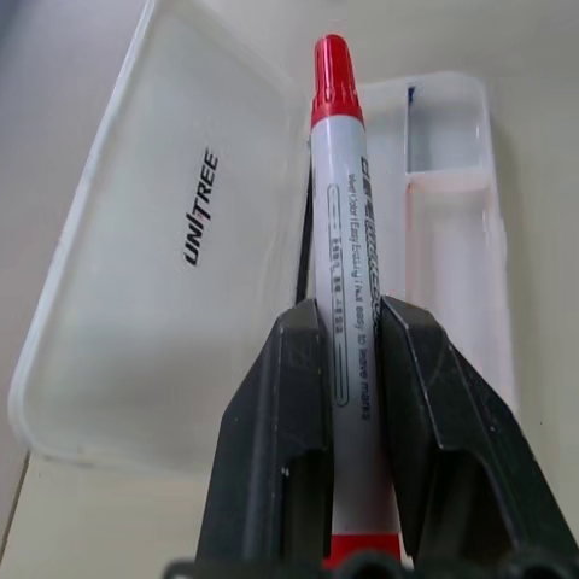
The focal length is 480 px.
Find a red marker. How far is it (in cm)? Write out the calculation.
Pixel: (345, 226)
Edge pixels: (317, 300), (377, 298)
Size in the image = √((377 - 317)² + (300 - 298)²) = 60 px
True size ≈ 1.2 cm
Distance = focal length × true size / size in the image = 480 × 1.2 / 60 = 9.6 cm
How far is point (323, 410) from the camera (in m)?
0.065
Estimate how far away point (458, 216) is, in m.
0.208
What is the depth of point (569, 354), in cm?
17.9
